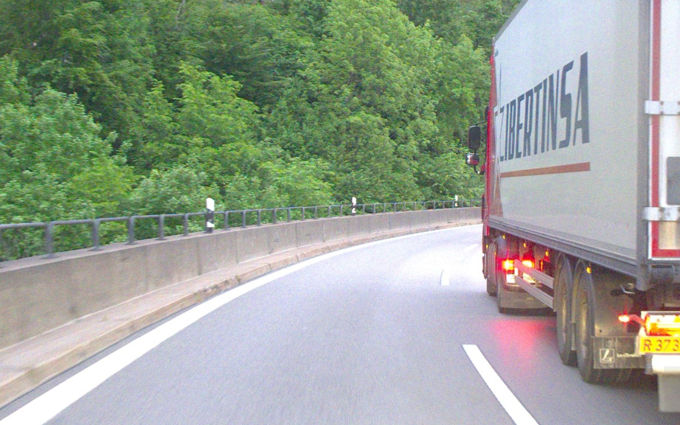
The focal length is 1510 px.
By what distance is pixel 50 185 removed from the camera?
68.0 m

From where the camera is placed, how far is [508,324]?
1909cm

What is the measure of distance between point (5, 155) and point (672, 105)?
238ft

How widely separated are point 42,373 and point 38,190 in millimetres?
56872

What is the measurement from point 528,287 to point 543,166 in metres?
3.07

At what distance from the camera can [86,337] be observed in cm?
1501

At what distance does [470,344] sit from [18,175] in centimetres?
5686

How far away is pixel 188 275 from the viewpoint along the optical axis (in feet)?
79.3

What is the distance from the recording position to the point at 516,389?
12.4m

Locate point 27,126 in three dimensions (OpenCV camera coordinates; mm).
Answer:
(-14863, -4037, 71704)

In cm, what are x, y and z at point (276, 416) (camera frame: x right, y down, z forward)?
(-45, 142, 1062)

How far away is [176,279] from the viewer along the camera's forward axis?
23.0 m

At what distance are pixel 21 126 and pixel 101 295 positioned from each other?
182 feet

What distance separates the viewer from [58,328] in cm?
1538

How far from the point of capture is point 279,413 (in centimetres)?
1064

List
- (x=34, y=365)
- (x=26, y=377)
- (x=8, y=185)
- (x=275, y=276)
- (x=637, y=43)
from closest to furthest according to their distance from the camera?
1. (x=637, y=43)
2. (x=26, y=377)
3. (x=34, y=365)
4. (x=275, y=276)
5. (x=8, y=185)

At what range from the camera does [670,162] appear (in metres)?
8.89

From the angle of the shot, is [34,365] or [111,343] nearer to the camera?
[34,365]

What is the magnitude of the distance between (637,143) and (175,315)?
9363mm

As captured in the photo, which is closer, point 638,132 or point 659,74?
point 659,74

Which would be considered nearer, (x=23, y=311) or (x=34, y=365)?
(x=34, y=365)

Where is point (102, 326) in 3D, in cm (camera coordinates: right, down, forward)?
(-256, 122, 1624)

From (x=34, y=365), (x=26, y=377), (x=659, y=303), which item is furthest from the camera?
(x=34, y=365)
